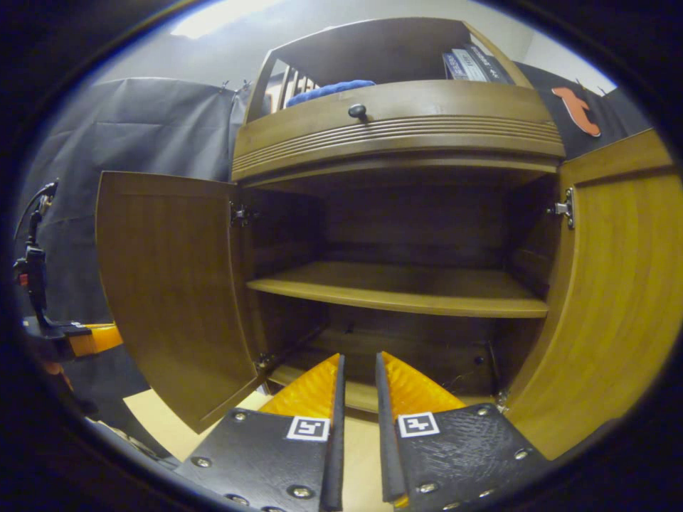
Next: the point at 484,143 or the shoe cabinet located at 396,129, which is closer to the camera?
The point at 484,143
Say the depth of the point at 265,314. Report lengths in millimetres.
457mm
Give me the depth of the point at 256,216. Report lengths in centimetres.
43.2cm
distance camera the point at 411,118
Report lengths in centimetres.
23.8cm
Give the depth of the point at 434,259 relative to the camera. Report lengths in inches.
22.5in
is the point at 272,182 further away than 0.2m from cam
Yes
